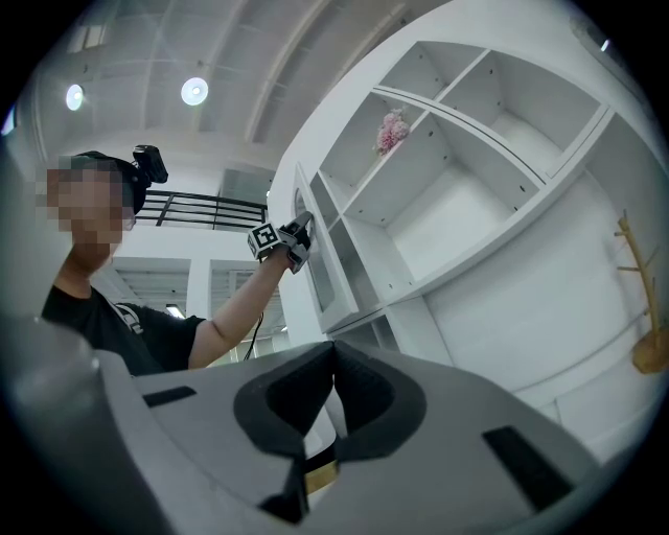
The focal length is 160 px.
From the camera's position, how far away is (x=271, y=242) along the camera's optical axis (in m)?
0.38

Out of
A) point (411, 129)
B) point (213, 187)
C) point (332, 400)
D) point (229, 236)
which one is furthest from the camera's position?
point (213, 187)

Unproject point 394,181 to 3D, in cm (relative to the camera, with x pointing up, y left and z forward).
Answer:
(26.3, -19.2, 44.3)

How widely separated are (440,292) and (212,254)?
210.8cm

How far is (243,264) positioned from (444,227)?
6.733 ft

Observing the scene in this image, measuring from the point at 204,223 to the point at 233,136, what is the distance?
298.7cm

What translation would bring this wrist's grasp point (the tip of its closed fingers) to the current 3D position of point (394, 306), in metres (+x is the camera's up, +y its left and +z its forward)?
(-0.054, -0.165, 0.277)

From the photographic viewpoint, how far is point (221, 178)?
276.4 centimetres

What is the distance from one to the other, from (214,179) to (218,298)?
2.48 m

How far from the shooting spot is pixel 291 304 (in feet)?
4.98

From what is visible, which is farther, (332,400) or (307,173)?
(307,173)

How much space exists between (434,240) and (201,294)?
191.1 cm

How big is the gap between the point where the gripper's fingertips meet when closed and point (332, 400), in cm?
108.9

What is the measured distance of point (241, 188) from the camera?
10.869 ft

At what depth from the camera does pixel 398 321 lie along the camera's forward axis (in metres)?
0.36

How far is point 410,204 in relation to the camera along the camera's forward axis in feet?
1.82

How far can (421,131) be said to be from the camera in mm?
308

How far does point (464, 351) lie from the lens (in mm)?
380

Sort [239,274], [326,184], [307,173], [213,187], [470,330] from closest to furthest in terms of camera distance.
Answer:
[470,330], [326,184], [307,173], [239,274], [213,187]

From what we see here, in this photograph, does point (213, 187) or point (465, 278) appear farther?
point (213, 187)

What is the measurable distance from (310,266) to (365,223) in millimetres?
282

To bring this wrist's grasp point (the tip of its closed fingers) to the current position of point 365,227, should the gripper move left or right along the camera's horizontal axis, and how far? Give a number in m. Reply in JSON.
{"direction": "right", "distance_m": 0.121}

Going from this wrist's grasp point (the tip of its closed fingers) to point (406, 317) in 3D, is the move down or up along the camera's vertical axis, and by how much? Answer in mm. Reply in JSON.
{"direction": "down", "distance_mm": 85}

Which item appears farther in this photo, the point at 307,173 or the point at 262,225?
the point at 307,173

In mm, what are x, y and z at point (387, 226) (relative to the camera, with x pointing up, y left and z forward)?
(164, -229, 638)

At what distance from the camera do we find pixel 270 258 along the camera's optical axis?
0.40 m

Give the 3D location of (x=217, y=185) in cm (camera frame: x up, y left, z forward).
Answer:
(164.0, 237.3, 262.8)
